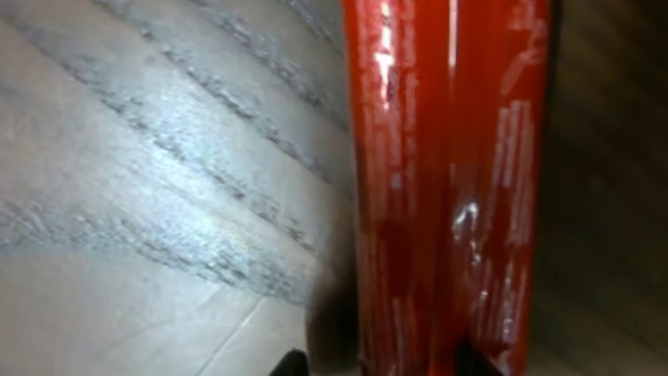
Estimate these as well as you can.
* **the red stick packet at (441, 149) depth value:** 3 in
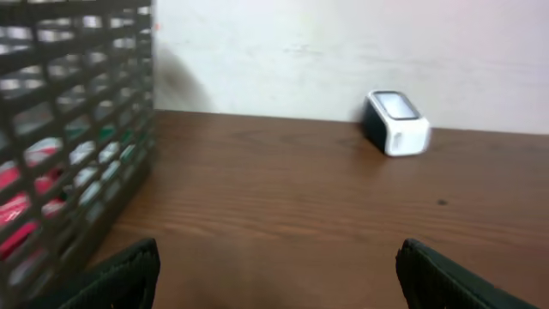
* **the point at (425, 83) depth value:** 23 in
